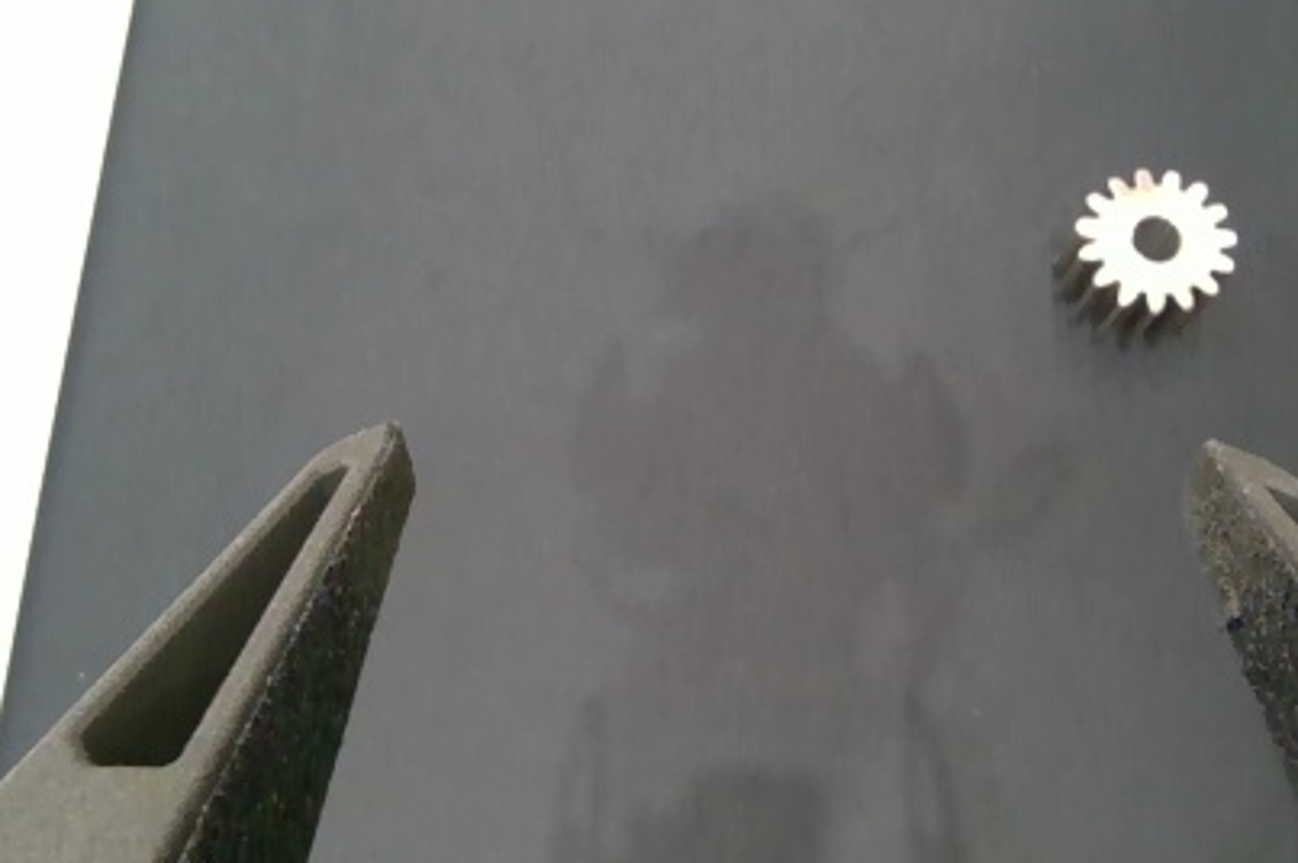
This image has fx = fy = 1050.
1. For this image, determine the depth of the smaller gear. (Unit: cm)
Close to 33.2 centimeters.
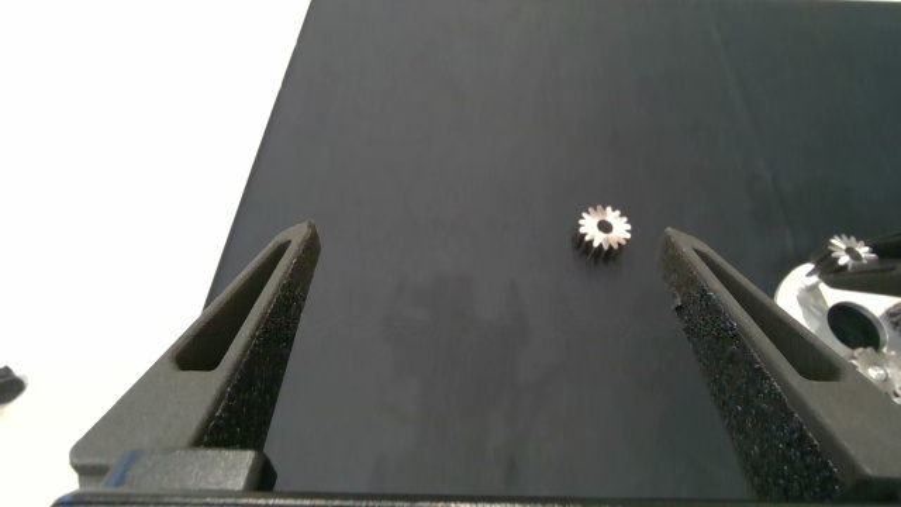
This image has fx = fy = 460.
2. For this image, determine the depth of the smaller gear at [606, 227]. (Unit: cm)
Close to 44.8 centimeters.
